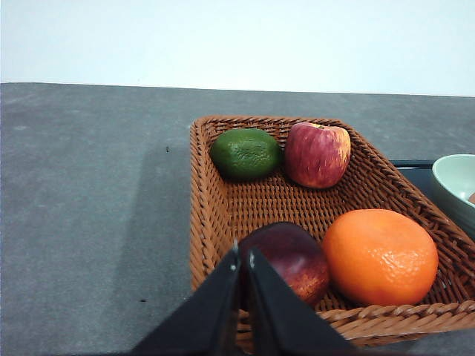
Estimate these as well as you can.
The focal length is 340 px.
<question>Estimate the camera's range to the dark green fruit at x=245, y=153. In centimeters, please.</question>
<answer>About 35.5cm</answer>
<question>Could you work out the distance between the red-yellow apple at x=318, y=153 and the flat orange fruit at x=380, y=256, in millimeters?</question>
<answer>About 148mm</answer>
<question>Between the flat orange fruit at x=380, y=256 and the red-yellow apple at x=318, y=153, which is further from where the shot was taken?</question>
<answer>The red-yellow apple</answer>
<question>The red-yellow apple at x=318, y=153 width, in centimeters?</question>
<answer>About 6.8cm</answer>
